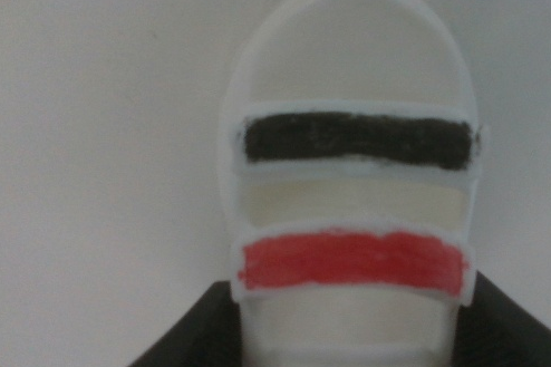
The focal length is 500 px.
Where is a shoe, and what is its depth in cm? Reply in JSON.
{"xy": [349, 202], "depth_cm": 8.5}
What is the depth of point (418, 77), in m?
0.089
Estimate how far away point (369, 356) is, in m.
0.081
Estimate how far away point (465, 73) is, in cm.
11.4
